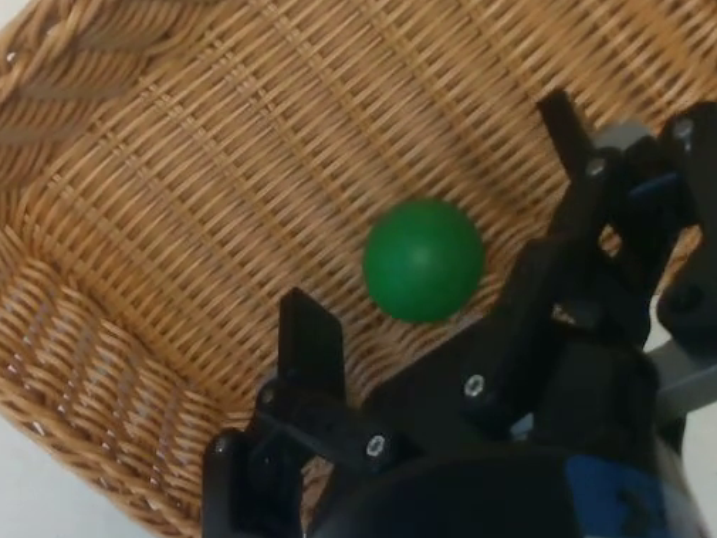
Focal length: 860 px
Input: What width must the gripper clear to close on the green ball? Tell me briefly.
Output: To grasp the green ball, the gripper must open about 4.3 centimetres.
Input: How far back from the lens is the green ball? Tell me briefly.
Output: The range from the camera to the green ball is 30.4 centimetres.
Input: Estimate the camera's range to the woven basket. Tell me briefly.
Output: The range from the camera to the woven basket is 31.6 centimetres.
